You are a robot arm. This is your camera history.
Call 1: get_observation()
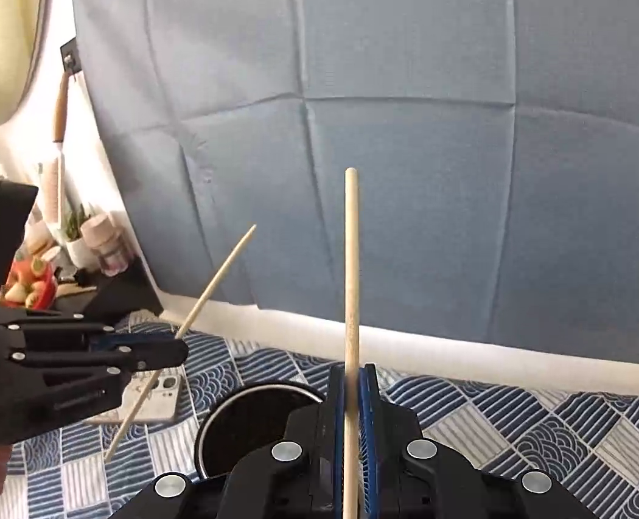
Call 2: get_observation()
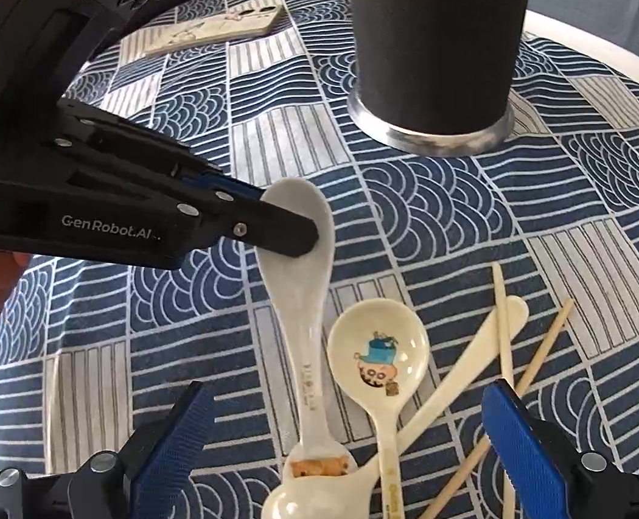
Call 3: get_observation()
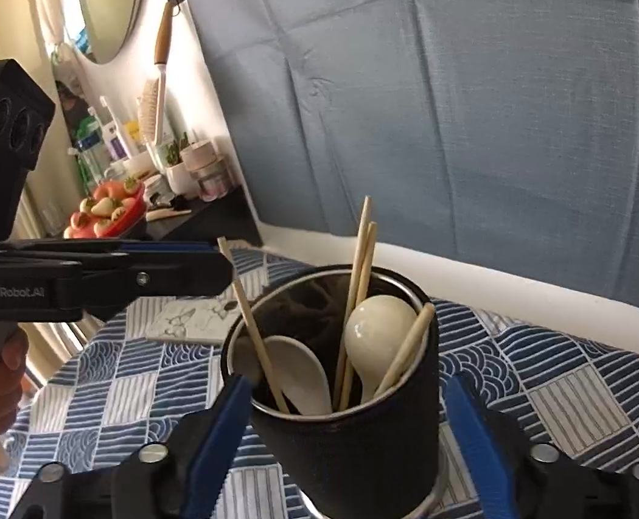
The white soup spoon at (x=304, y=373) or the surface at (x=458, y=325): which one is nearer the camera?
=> white soup spoon at (x=304, y=373)
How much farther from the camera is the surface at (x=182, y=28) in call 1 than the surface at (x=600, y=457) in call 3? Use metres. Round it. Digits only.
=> 0.16
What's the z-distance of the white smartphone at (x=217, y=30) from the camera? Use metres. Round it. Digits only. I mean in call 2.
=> 0.36
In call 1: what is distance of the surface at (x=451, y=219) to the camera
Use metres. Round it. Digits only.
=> 0.37
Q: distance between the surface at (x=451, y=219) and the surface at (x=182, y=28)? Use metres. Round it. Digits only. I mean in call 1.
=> 0.38
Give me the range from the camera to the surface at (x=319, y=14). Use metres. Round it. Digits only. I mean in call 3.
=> 0.36
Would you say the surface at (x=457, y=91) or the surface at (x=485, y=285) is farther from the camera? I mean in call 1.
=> surface at (x=485, y=285)
